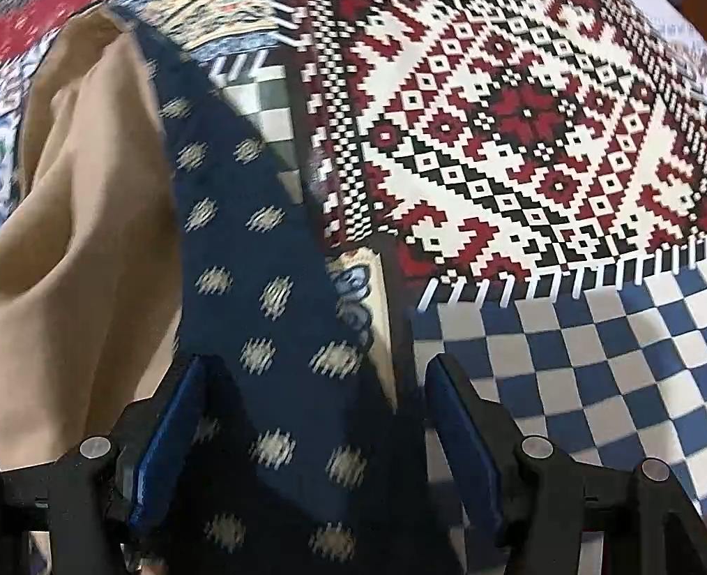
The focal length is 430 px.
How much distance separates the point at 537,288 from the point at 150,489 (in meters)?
0.14

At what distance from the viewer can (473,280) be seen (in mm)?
152

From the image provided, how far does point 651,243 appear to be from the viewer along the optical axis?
5.84 inches

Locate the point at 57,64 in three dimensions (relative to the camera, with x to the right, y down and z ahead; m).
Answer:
(-0.168, -0.127, 0.179)

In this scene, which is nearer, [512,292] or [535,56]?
[512,292]

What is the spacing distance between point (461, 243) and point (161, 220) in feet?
0.36

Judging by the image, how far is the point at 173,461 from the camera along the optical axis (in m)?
0.08

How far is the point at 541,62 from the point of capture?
18.5 cm

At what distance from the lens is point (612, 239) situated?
154 mm

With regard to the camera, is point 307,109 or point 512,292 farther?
point 307,109

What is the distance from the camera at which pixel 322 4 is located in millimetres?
182

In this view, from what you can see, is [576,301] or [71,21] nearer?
[576,301]

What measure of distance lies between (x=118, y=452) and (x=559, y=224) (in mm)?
169

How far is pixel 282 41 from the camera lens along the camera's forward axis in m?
0.18

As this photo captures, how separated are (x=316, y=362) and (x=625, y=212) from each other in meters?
0.14

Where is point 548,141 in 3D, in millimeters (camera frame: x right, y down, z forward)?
(92, -65, 176)

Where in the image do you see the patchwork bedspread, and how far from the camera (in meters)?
[520, 123], 0.182 meters

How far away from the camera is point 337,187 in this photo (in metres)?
0.19
